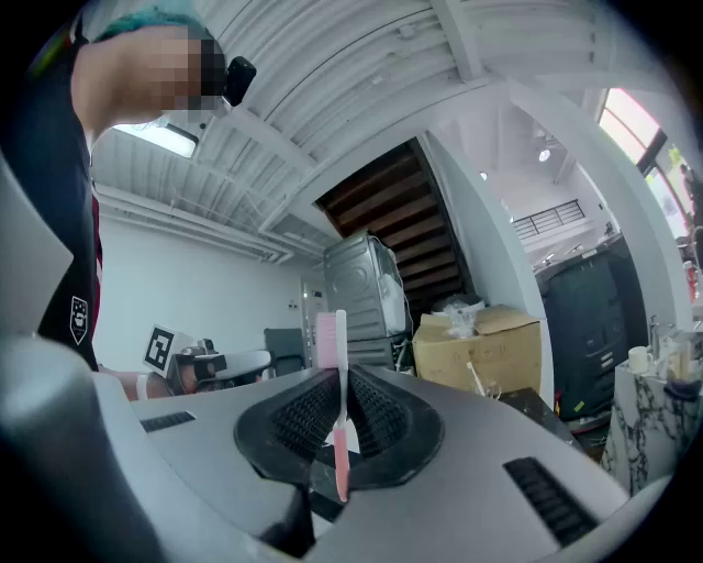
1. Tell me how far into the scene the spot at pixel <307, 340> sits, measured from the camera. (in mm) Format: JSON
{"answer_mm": 2577}
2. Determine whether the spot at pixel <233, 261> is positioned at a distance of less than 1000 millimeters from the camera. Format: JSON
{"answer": false}
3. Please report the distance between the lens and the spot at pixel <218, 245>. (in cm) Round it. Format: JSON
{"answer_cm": 191}
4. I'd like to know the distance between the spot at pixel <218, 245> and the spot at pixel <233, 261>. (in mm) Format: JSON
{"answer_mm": 311}
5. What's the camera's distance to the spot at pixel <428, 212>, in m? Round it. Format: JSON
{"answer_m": 1.80}
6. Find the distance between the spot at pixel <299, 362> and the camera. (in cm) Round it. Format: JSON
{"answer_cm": 226}
